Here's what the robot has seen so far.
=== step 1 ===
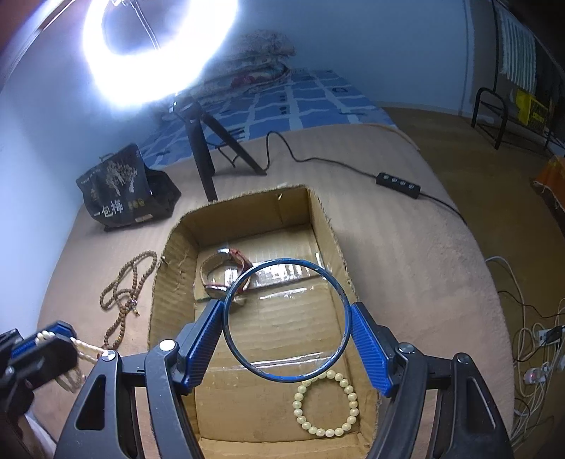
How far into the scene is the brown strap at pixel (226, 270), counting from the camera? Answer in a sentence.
The camera's distance to the brown strap at pixel (226, 270) comes out to 253 mm.
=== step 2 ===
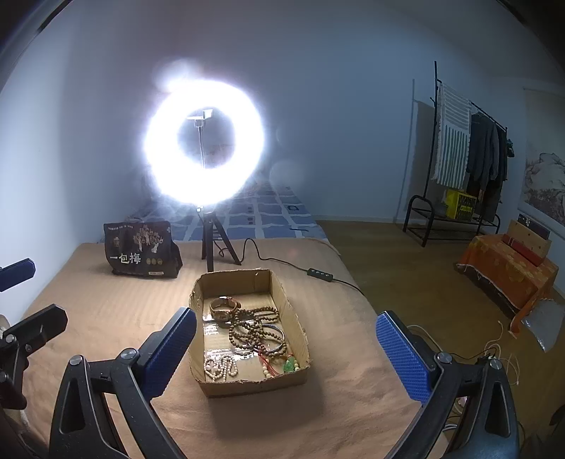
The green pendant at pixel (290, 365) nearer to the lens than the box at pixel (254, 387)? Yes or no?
no
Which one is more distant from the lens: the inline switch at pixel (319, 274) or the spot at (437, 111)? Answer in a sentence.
Of the inline switch at pixel (319, 274) and the spot at (437, 111), the more remote from the camera is the spot at (437, 111).
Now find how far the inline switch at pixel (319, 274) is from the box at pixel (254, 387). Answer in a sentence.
From the box at pixel (254, 387) to the inline switch at pixel (319, 274) it is 365 mm.
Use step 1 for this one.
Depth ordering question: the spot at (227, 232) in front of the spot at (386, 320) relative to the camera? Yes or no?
no
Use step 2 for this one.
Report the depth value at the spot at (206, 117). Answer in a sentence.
The distance between the lens and the spot at (206, 117) is 388 mm.
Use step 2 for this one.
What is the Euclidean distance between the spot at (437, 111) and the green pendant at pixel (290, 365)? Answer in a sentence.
The 3D distance between the spot at (437, 111) and the green pendant at pixel (290, 365) comes to 2107 mm.
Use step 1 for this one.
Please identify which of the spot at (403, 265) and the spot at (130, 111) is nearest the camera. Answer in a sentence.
From the camera's viewpoint, the closer of the spot at (403, 265) and the spot at (130, 111) is the spot at (403, 265).
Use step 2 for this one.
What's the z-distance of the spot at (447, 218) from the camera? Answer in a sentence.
In camera coordinates, the spot at (447, 218) has a depth of 1640 mm.
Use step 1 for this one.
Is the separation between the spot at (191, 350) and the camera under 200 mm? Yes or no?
yes
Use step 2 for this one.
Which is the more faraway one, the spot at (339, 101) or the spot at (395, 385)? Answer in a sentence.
Comparing how far the spot at (339, 101) and the spot at (395, 385) are from the camera, the farther is the spot at (339, 101).
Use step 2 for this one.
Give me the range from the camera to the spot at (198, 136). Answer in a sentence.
The z-distance from the camera to the spot at (198, 136) is 435 mm.
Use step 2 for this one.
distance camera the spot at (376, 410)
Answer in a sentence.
The camera depth at the spot at (376, 410) is 246 mm.
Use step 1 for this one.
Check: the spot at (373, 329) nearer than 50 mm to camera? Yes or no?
no
